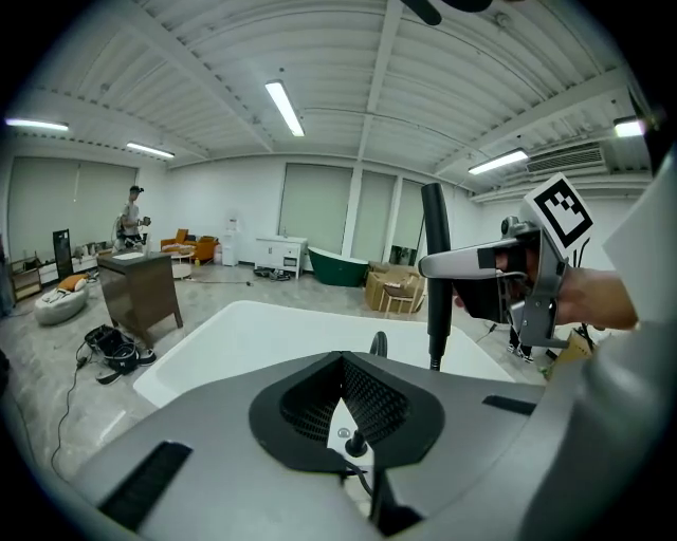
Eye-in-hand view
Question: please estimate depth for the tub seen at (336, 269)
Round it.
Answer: 3.0 m

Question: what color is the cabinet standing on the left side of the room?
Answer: the cabinet on the left is brown.

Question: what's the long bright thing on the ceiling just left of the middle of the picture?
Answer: a ceiling light

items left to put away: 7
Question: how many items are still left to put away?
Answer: there are 7 items left to put away.

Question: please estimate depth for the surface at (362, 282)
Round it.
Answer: 3.3 m

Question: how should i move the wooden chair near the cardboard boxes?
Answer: lift it by its frame, don't drag it

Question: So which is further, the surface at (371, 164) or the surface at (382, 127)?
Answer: the surface at (371, 164)

